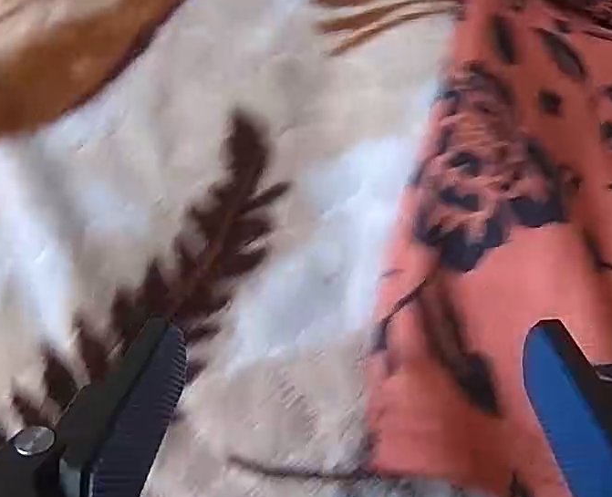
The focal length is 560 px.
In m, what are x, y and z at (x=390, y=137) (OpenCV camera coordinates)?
(0.030, -0.039, 0.193)

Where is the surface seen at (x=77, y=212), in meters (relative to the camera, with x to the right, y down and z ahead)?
(-0.078, -0.010, 0.180)

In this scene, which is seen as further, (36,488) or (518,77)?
(518,77)

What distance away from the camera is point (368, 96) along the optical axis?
0.660 feet

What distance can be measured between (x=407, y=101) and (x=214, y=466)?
0.141 meters

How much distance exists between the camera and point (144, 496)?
16.5 cm

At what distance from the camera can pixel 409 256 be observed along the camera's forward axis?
17.1 centimetres

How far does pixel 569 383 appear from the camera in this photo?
8.8cm

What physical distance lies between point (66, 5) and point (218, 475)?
0.193 m

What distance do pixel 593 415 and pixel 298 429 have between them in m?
0.109

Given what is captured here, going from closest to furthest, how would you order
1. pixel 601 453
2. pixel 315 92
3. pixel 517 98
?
1. pixel 601 453
2. pixel 517 98
3. pixel 315 92

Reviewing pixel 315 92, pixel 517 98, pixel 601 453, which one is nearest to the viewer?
pixel 601 453

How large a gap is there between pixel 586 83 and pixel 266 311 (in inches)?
6.42

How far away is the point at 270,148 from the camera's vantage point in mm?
198

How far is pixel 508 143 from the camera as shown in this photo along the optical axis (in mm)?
172

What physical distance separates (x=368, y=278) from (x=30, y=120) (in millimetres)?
135

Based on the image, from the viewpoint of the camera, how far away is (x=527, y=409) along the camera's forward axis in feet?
0.531

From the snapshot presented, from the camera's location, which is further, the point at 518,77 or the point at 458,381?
the point at 518,77

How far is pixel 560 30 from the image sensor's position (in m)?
0.215

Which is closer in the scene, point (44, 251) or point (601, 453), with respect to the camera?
point (601, 453)

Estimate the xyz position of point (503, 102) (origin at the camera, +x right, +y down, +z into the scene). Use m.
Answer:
(0.067, -0.049, 0.177)

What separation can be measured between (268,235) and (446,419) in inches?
3.24

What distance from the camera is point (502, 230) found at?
168 mm
